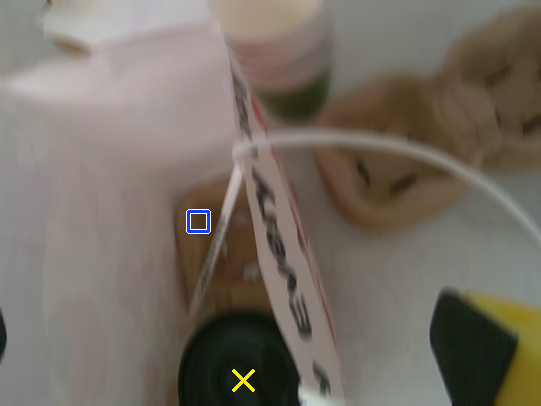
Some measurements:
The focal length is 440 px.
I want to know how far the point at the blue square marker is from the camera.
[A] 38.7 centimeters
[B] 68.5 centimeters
A
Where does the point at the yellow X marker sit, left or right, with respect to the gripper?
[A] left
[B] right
B
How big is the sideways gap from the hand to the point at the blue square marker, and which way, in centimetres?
left 1.3 centimeters
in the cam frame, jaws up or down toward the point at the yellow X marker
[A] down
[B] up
A
